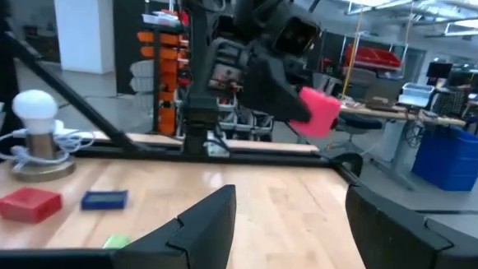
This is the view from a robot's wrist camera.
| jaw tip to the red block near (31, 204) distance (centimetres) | 43 |
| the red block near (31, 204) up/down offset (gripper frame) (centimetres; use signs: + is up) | -14 |
